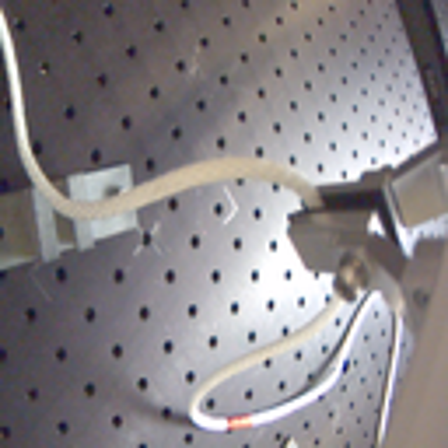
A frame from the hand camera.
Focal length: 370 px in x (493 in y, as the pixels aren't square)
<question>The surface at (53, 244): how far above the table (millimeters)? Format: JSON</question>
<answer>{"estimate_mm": 29}</answer>
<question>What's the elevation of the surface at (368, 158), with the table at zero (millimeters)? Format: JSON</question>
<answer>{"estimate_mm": 0}</answer>
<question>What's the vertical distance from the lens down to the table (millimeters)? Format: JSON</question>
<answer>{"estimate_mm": 214}</answer>
